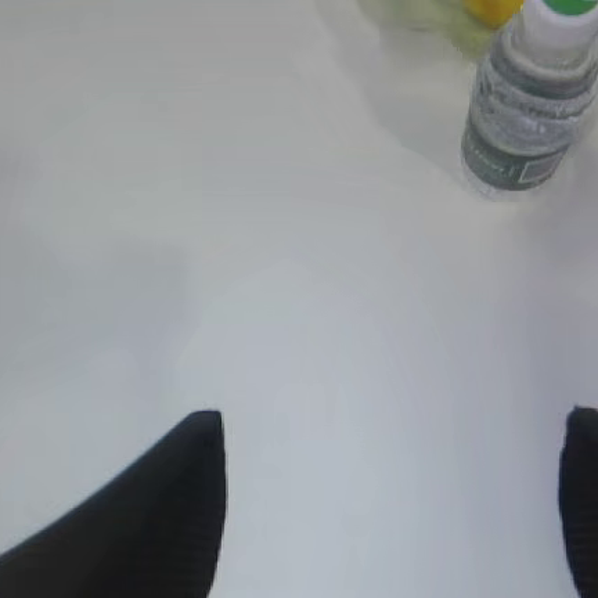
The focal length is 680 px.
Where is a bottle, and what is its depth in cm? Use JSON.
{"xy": [535, 90], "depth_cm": 30.9}
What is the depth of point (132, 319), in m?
0.429
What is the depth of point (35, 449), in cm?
41.3
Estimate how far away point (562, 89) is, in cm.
30.7
